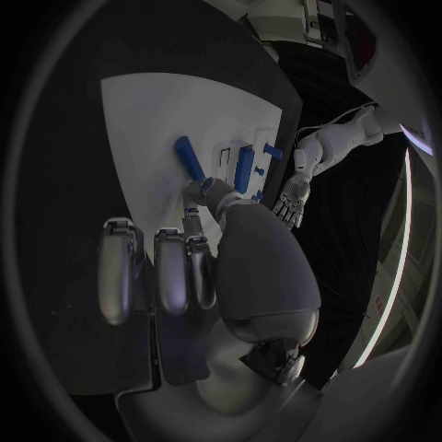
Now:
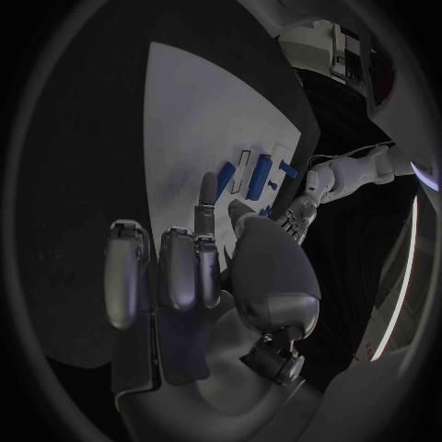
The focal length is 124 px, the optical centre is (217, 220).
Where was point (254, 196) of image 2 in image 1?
[242, 189]
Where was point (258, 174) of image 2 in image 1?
[241, 167]
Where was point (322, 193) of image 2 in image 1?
[313, 167]
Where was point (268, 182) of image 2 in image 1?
[254, 170]
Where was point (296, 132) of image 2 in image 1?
[277, 110]
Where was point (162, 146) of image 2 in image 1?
[138, 176]
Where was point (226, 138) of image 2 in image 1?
[201, 143]
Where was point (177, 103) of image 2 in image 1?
[142, 128]
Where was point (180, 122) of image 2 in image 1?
[150, 146]
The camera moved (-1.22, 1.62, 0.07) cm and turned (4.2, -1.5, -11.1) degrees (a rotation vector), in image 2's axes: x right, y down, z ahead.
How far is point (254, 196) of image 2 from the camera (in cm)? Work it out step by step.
In image 1: (242, 189)
Lens distortion: too large to triangulate
Depth by eye ≈ 20.5 cm
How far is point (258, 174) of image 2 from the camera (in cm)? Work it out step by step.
In image 1: (241, 167)
Lens distortion: too large to triangulate
Depth by eye ≈ 18.2 cm
